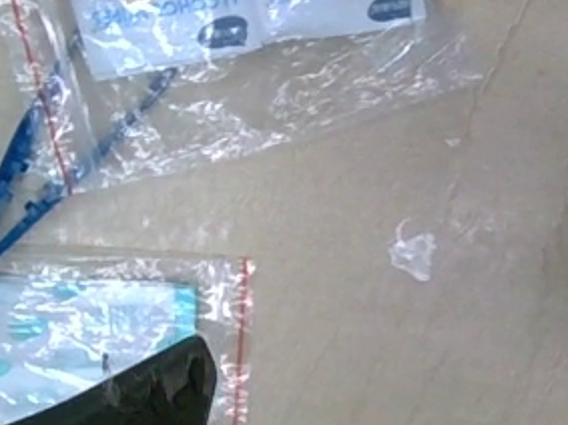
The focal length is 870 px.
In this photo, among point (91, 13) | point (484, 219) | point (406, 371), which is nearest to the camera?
point (91, 13)

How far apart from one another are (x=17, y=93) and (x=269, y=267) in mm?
92

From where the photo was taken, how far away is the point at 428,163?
28.4 cm

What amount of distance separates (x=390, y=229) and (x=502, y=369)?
7.0cm

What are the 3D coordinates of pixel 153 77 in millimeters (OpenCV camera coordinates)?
(-36, -40, 274)

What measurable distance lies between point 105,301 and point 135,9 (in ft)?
0.32

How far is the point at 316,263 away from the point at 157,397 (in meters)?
0.17

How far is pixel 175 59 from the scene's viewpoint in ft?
0.88

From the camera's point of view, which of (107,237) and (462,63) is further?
(107,237)

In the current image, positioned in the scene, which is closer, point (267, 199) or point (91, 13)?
point (91, 13)

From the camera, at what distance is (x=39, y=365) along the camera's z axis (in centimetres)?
31.0

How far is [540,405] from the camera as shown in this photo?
0.31 meters

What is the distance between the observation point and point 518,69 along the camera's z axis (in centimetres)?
27.2

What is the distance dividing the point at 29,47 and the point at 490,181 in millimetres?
144

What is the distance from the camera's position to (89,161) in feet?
0.93

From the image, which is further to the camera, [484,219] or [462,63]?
[484,219]

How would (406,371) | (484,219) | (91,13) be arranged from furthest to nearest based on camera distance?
(406,371)
(484,219)
(91,13)

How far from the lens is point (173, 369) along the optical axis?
14.1 centimetres

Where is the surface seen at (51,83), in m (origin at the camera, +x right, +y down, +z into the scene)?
(-0.065, -0.038, 0.275)

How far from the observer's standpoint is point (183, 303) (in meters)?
0.30

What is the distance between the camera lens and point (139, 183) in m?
0.29

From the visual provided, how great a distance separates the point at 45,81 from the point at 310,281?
0.331ft

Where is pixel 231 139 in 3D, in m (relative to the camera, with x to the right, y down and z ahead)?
(-0.014, -0.023, 0.278)
